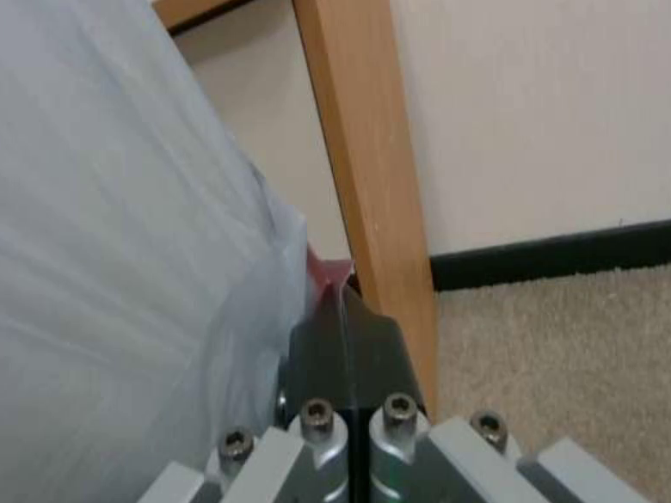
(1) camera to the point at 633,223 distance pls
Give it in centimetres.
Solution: 66.6 cm.
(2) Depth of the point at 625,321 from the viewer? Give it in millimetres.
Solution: 619 mm.
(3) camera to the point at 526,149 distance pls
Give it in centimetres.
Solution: 63.9 cm.
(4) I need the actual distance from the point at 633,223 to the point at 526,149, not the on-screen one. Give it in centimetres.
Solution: 19.2 cm.
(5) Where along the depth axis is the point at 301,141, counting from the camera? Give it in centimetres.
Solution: 28.5 cm.
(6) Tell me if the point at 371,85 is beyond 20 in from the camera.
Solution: Nope.
